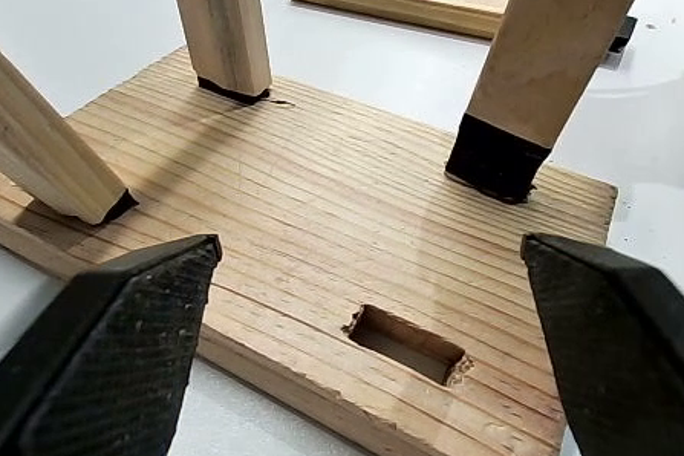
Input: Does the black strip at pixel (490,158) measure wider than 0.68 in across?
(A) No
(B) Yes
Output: B
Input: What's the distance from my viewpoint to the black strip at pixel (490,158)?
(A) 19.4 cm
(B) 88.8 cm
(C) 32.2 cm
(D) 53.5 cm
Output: A
